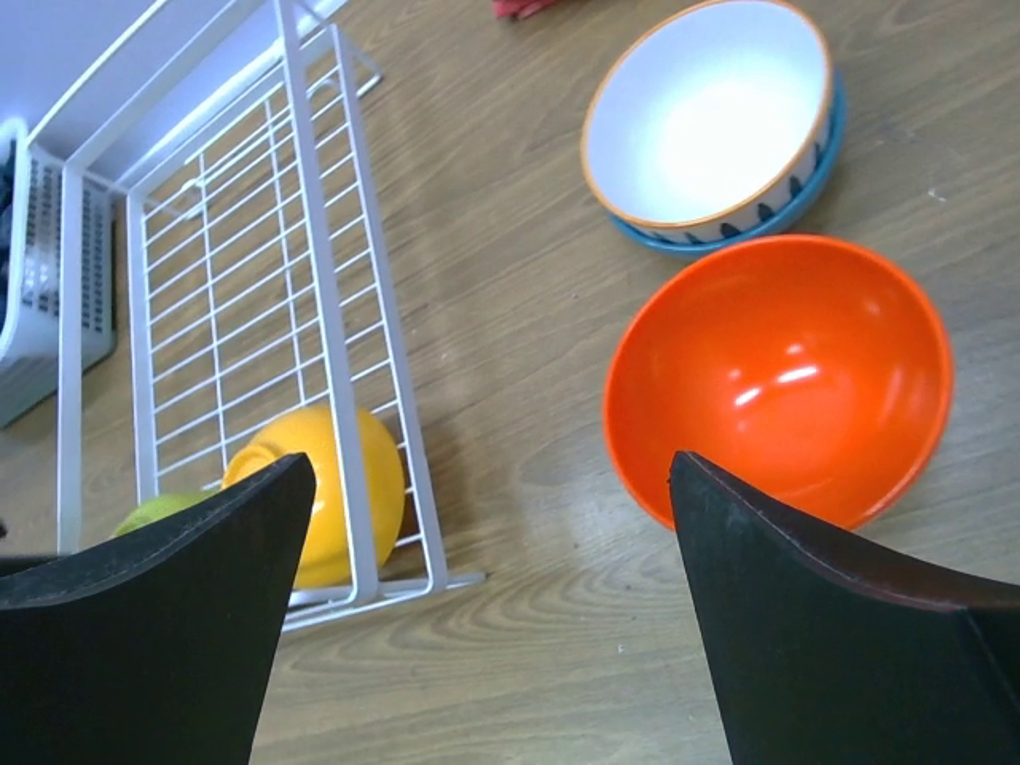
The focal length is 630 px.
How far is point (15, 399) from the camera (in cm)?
65.2
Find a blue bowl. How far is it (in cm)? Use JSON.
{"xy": [791, 214], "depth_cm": 27.5}
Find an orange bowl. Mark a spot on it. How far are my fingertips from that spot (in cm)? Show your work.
Where the fingertips would meet: pixel (488, 468), depth: about 14.9 cm
Orange bowl: pixel (791, 359), depth: about 25.4 cm
Forward = object depth - fingertip depth = 25.4 - 14.9 = 10.5 cm
Right of the fingertips: about 11.9 cm
Down from the fingertips: about -3.0 cm
Straight-line distance = sqrt(forward^2 + right^2 + down^2) = sqrt(10.5^2 + 11.9^2 + (-3.0)^2) = 16.2 cm
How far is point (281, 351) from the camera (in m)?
0.496
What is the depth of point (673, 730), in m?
0.298
